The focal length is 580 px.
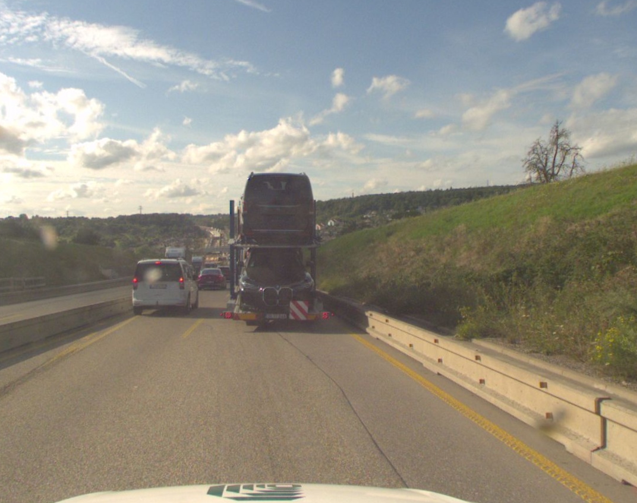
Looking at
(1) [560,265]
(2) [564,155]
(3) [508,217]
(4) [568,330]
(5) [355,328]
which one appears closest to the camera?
(4) [568,330]

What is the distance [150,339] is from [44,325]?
244cm

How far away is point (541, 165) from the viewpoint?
80.8 m

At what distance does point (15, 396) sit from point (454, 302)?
11.2 m

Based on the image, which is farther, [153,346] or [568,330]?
[153,346]

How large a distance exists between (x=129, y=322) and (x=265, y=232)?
16.4 feet

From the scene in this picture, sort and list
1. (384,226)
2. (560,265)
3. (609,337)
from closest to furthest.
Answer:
(609,337) < (560,265) < (384,226)

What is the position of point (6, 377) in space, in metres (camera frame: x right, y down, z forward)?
(-4.39, 1.75, 7.55)

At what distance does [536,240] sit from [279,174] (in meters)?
11.8

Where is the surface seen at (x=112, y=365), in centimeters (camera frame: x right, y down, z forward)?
(-325, 175, 860)

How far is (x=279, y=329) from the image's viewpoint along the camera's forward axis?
1383 centimetres

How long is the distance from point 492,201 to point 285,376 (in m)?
35.9

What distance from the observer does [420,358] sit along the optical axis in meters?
9.03

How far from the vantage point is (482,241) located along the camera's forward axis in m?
28.7

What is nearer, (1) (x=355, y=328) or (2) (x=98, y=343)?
(2) (x=98, y=343)

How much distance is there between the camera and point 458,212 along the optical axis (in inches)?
1764

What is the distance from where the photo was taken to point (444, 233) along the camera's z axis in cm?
3686

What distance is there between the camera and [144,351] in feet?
33.4

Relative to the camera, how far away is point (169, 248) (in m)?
73.7

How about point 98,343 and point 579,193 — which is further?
point 579,193

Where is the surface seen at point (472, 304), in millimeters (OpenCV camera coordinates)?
(3580, 1286, 14438)

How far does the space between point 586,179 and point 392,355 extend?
25.4 m

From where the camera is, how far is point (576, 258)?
1745 centimetres
